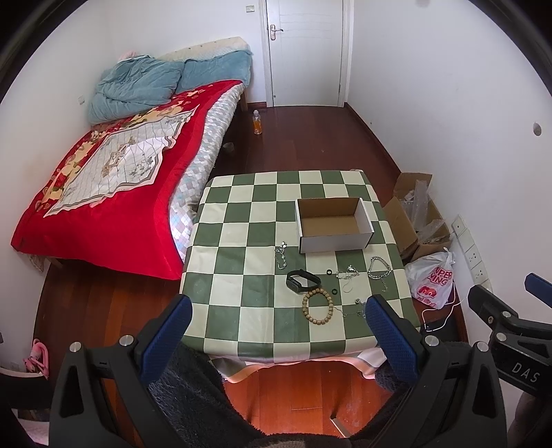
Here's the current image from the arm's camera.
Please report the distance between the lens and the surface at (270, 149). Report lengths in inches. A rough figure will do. 64 in.
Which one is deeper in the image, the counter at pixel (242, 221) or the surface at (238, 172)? The surface at (238, 172).
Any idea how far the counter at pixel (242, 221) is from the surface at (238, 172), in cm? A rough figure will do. 96 cm.
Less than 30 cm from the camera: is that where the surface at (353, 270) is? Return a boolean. False
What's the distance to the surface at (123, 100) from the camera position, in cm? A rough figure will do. 127 cm.
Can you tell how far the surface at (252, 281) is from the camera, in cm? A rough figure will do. 49 cm.
